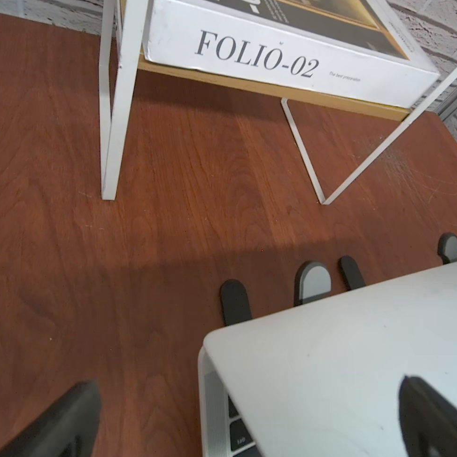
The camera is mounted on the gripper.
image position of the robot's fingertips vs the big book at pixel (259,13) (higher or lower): lower
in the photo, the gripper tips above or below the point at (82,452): above
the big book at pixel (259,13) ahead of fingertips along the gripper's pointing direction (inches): 7.5
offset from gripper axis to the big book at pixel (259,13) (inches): right by 0.2 / up by 4.0
